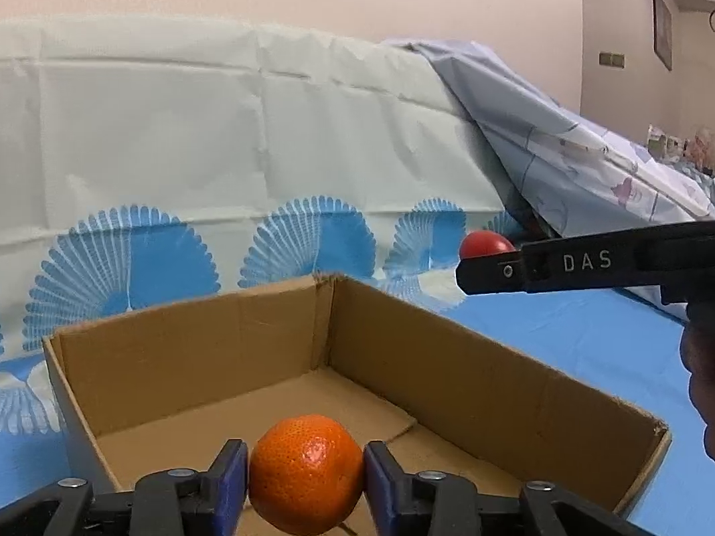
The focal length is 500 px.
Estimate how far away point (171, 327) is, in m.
0.398
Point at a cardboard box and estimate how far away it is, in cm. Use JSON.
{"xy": [156, 387], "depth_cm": 40.9}
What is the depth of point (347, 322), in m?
0.487
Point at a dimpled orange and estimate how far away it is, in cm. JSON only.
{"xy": [305, 468], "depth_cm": 13.3}
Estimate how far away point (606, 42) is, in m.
2.190
